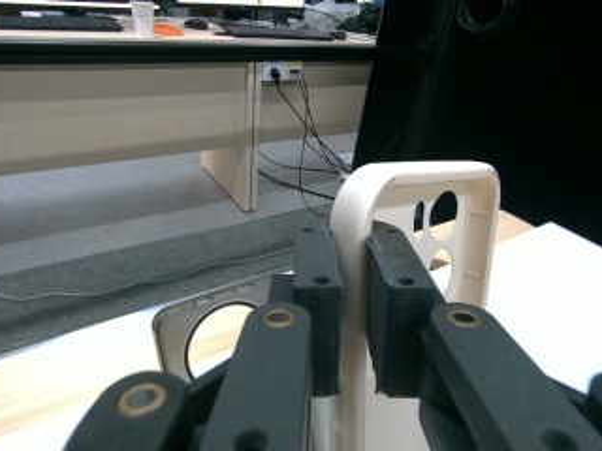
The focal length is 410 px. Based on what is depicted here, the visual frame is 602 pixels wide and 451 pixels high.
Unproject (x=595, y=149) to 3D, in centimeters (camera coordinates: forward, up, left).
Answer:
(107.1, 20.5, -79.5)

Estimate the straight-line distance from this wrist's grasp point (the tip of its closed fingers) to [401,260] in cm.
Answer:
2.8

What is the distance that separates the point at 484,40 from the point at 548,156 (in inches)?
16.26

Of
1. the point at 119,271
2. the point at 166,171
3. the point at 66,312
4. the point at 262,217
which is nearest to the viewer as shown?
the point at 66,312

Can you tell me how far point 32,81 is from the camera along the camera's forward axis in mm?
1272

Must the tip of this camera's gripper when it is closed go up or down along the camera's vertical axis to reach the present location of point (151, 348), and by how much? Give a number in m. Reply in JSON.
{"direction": "down", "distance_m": 0.114}

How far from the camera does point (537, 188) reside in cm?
122.9

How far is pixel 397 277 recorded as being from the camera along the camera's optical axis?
80mm

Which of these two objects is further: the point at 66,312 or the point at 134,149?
the point at 134,149

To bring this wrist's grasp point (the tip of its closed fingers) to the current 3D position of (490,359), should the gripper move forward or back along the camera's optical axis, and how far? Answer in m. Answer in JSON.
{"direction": "back", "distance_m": 0.054}

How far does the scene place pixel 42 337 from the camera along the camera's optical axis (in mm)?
1233

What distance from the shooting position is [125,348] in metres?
0.40

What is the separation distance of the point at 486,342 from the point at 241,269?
5.054ft

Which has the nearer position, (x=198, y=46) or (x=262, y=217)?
(x=198, y=46)

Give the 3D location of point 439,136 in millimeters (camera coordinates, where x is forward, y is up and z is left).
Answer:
(1480, 327, -508)

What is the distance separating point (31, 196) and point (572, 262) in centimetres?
211.0

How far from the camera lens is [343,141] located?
213.3 centimetres

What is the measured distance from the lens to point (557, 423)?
4.8cm

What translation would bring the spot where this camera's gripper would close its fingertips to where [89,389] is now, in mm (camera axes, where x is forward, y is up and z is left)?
(251, -138, 200)

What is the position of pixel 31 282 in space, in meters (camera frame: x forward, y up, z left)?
(1.420, -0.198, 0.928)

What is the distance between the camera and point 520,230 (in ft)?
2.15

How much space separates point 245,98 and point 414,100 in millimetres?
656

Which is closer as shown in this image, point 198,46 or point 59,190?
point 198,46

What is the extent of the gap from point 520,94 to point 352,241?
4.387 feet

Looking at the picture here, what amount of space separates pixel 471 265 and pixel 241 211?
1796 mm

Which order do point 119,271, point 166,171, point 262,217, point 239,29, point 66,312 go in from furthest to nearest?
point 166,171 > point 262,217 > point 239,29 > point 119,271 > point 66,312

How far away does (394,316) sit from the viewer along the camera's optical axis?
77 millimetres
